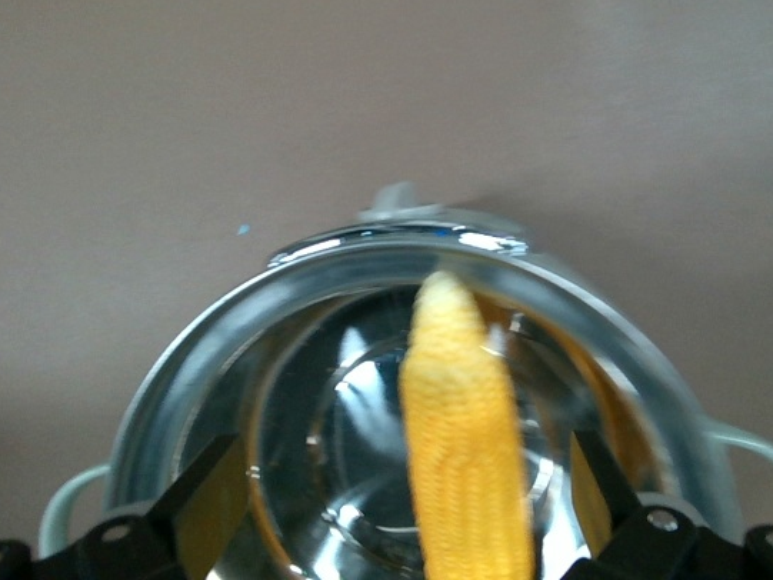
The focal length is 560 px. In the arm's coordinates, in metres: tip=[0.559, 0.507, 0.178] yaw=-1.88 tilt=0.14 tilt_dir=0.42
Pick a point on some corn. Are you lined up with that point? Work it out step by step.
Corn: at (467, 480)
Spot straight below the gripper: (421, 417)
Gap right in the image ≈ 0.015 m
Gap up in the image ≈ -0.021 m
Image right, in the arm's axes = (cos(yaw), sin(yaw)) = (cos(-1.88), sin(-1.88)) = (-0.304, -0.953)
Image up, in the arm's axes = (-sin(yaw), cos(yaw)) = (0.953, -0.304)
Move = gap right * image right + gap up * image up = 0.015 * (-0.304, -0.953) + (-0.021) * (0.953, -0.304) = (-0.025, -0.008) m
Goal = tip + move = (0.559, 0.507) + (-0.025, -0.008) = (0.534, 0.499) m
Distance to move = sqrt((-0.025)^2 + (-0.008)^2) = 0.026 m
Lined up (within 0.02 m)? 0.026 >= 0.02, so no
